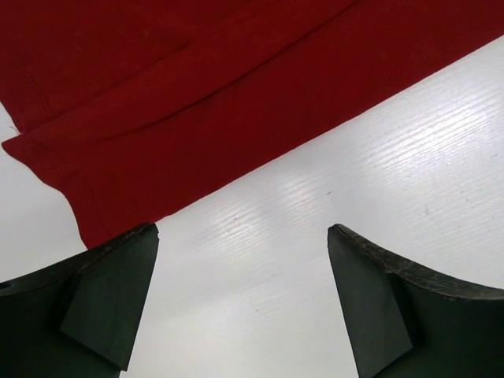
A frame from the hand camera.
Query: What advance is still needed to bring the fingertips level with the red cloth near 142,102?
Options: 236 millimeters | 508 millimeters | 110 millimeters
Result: 110 millimeters
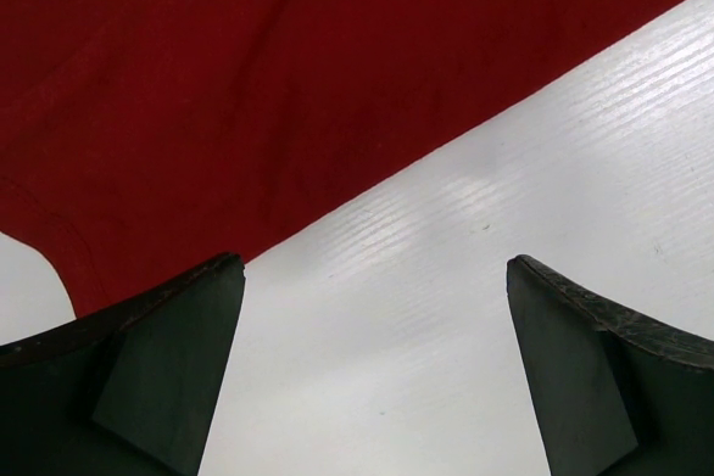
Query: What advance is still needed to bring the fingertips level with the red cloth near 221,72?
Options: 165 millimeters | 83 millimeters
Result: 83 millimeters
